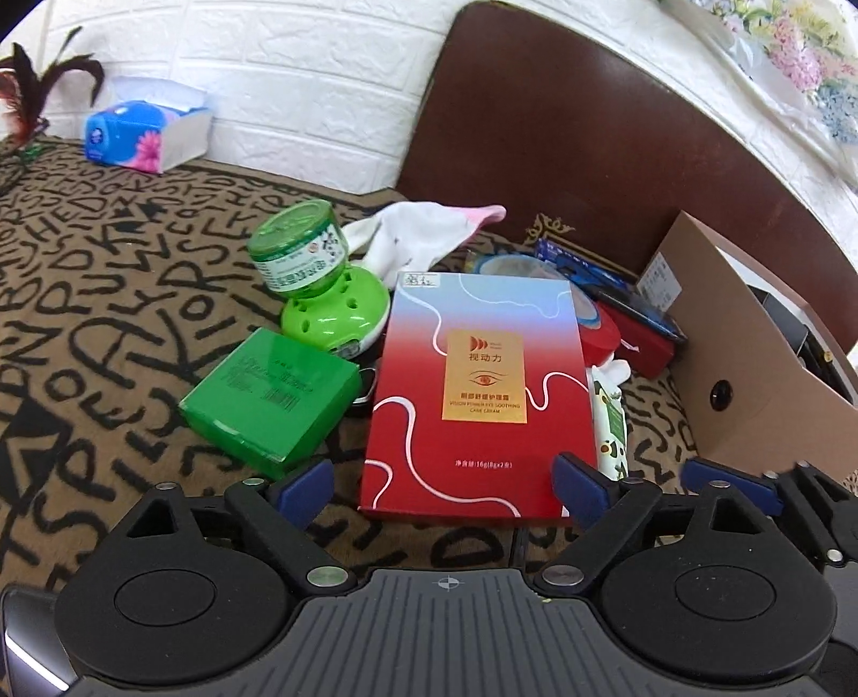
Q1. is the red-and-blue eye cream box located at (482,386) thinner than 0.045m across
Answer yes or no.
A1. No.

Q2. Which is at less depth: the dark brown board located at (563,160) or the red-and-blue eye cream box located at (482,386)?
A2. The red-and-blue eye cream box.

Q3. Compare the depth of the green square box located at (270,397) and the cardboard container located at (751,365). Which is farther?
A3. The cardboard container.

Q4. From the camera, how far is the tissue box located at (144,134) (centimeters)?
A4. 26.9cm.

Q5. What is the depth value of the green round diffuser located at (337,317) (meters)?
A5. 0.193m.

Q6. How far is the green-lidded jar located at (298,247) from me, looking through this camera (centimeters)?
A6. 16.2cm.

